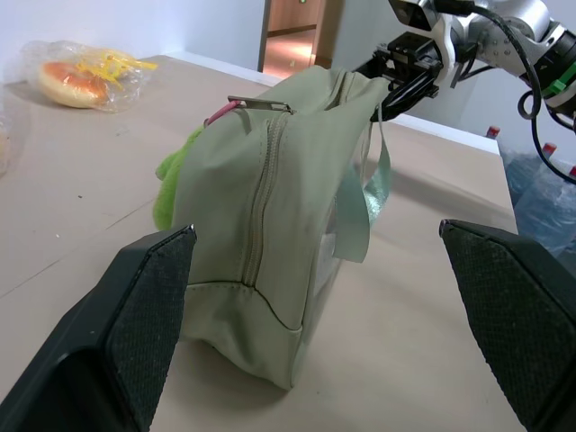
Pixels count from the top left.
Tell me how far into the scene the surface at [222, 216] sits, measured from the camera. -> 17.9 centimetres.
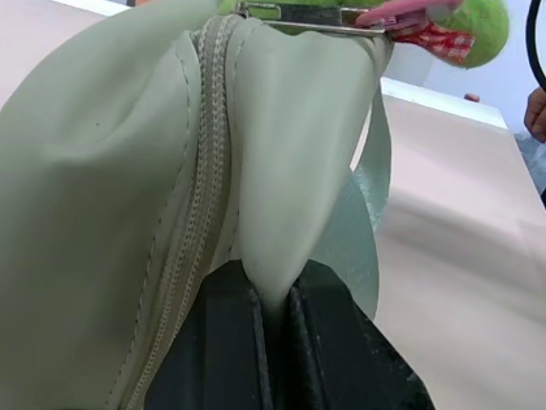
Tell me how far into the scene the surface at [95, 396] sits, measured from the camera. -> 10.4 centimetres.
